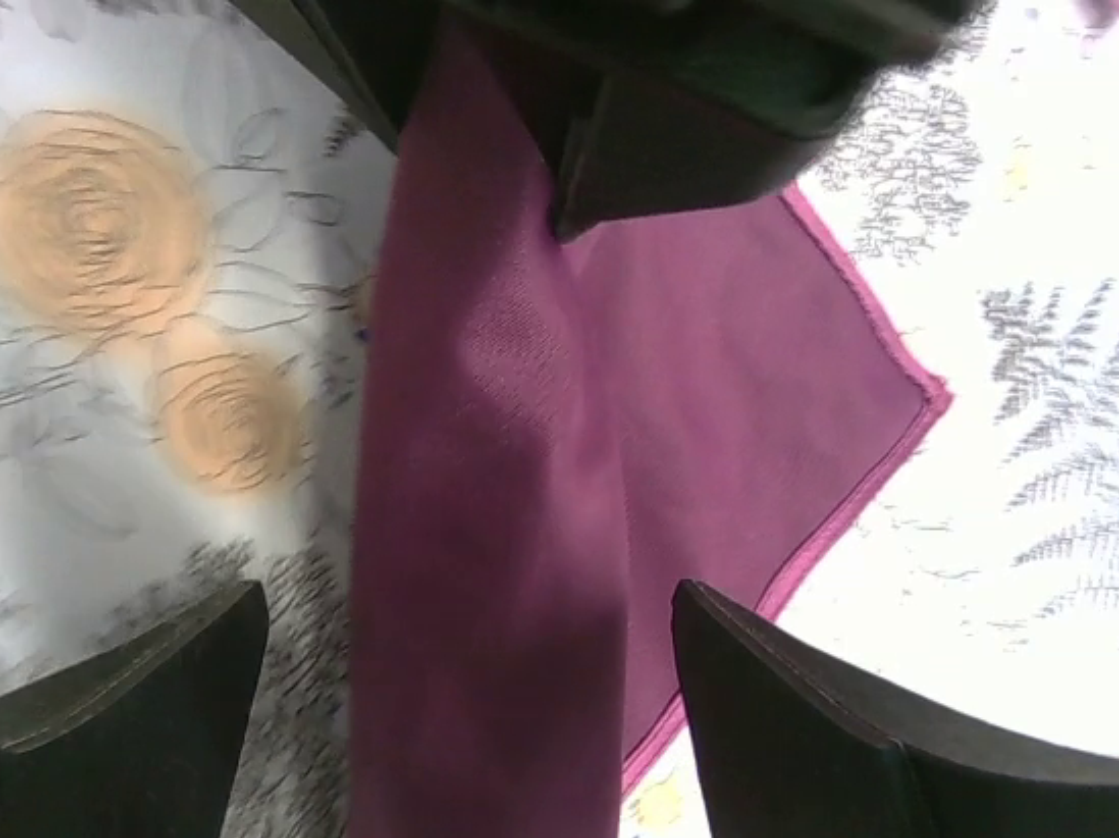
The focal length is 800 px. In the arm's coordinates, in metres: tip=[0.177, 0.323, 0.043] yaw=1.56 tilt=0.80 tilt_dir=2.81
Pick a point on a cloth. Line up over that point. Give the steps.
Cloth: pixel (706, 467)
Spot straight below the gripper: (466, 601)
Gap right in the image ~ 0.068 m
Gap up in the image ~ 0.022 m
Image right, in the arm's axes = (cos(yaw), sin(yaw)) = (cos(1.56), sin(1.56)) = (0.011, 1.000)
Image up, in the arm's axes = (-sin(yaw), cos(yaw)) = (-1.000, 0.011)
Move = gap right * image right + gap up * image up = 0.068 * (0.011, 1.000) + 0.022 * (-1.000, 0.011) = (-0.021, 0.068) m
Target = tip + move = (0.177, 0.323) + (-0.021, 0.068) = (0.156, 0.391) m
Distance to move = sqrt((-0.021)**2 + 0.068**2) = 0.071 m
Lined up to begin with (within 0.02 m)? 0.071 >= 0.02, so no
